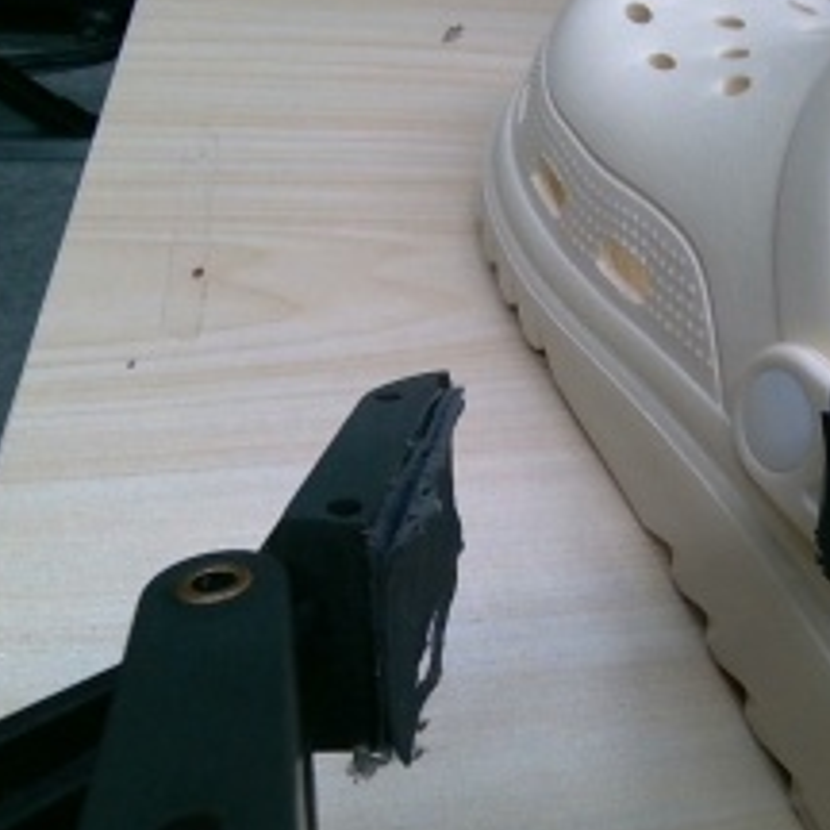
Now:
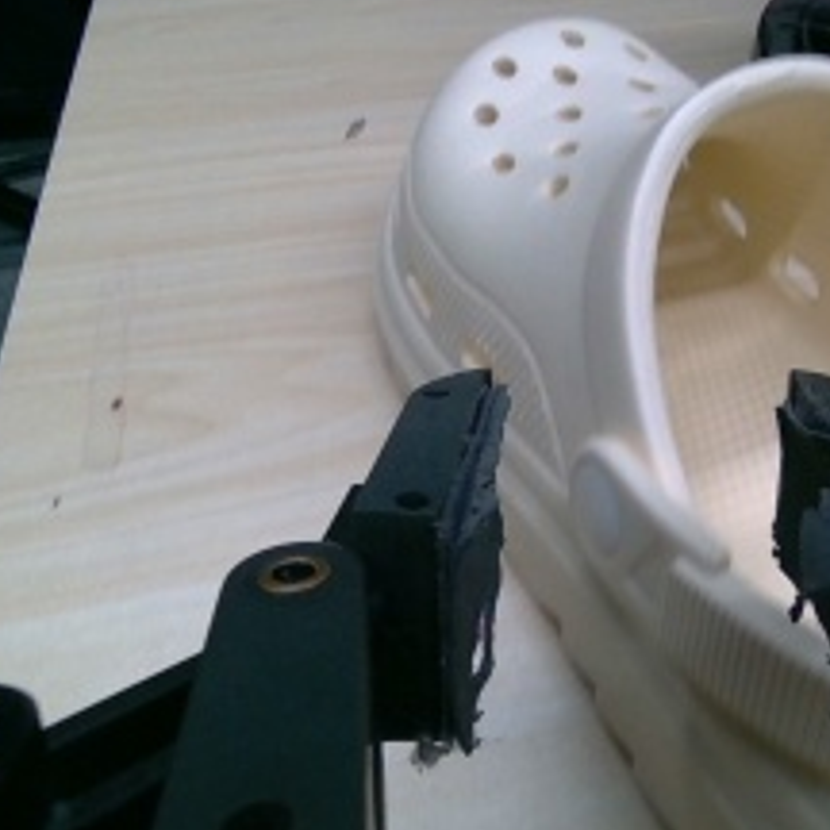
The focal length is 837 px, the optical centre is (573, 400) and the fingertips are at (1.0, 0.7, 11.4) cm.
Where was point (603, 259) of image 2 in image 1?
[806, 149]
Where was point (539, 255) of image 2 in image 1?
[716, 152]
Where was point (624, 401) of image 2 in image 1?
[821, 307]
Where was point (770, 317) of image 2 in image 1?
out of view
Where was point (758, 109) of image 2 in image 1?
out of view
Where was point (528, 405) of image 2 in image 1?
[681, 312]
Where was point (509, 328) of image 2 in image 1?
[669, 228]
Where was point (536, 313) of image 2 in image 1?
[706, 213]
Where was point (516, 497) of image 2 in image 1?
[648, 414]
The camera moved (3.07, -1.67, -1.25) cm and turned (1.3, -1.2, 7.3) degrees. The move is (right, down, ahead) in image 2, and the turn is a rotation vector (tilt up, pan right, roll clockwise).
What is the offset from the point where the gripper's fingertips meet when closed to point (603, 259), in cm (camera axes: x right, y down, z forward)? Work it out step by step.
In image 1: (806, 149)
Lens distortion: small
Corrected for the turn = (806, 149) rotated by (-1.3, 1.2, -7.3) degrees = (791, 140)
Shift in x = 791 - 603 = 188 px
Pixels from centre = 791 - 573 = 218 px
Depth = (focal length × move right - pixels from centre × move ahead) / shift = (837 × 3.07 - 218 × (-1.25)) / 188 = (2569.59 - (-272.5)) / 188 = 2842.09 / 188 = 15.1 cm
Right of the camera = (x - centre x) × depth / focal length = (603 - 573) × 15.1 / 837 = 0.5 cm
Down from the camera = (y - centre y) × depth / focal length = (259 - 400) × 15.1 / 837 = -2.5 cm
From the fingertips = (right, down, depth) - fingertips = (0.5, -2.5, 15.1) - (1.0, 0.7, 11.4) = (-0.5, -3.2, 3.7) cm
Would the fingertips close on that exact spot? no
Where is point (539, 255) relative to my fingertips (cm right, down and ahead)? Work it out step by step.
In image 1: (716, 152)
Lens distortion: small
Corrected for the turn = (716, 152) rotated by (-1.3, 1.2, -7.3) degrees = (702, 155)
Shift in x = 702 - 539 = 163 px
Pixels from centre = 702 - 573 = 129 px
Depth = (focal length × move right - pixels from centre × move ahead) / shift = (837 × 3.07 - 129 × (-1.25)) / 163 = (2569.59 - (-161.25)) / 163 = 2730.84 / 163 = 16.8 cm
Right of the camera = (x - centre x) × depth / focal length = (539 - 573) × 16.8 / 837 = -0.7 cm
Down from the camera = (y - centre y) × depth / focal length = (255 - 400) × 16.8 / 837 = -2.9 cm
From the fingertips = (right, down, depth) - fingertips = (-0.7, -2.9, 16.8) - (1.0, 0.7, 11.4) = (-1.7, -3.6, 5.4) cm
Would the fingertips close on that exact spot? no
